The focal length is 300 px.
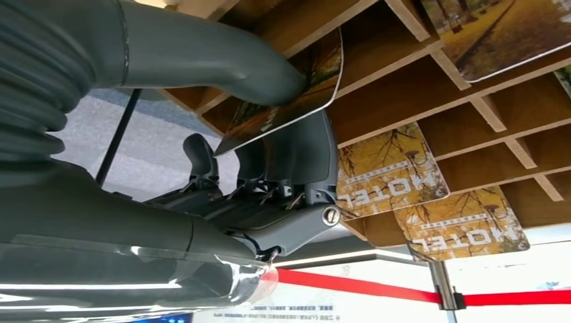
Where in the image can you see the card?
(316, 93)

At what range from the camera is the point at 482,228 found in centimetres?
18.0

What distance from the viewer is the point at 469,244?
0.605ft
